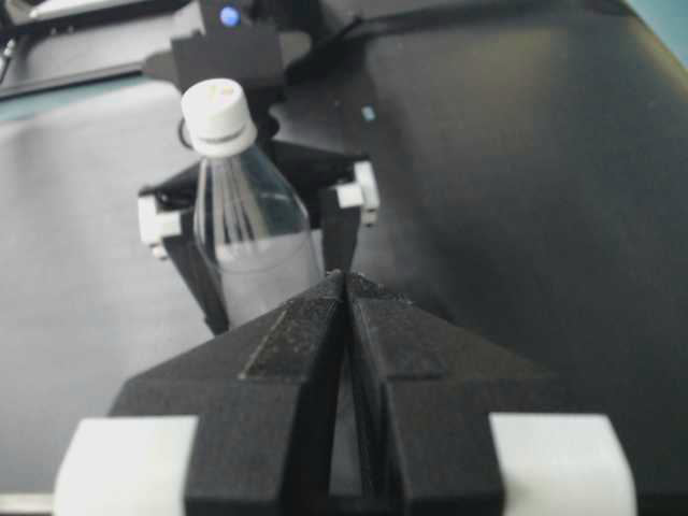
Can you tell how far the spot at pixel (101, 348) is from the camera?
about 0.502 meters
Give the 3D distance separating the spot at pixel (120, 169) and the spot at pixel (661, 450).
about 0.505 meters
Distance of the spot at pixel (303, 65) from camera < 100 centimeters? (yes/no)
yes
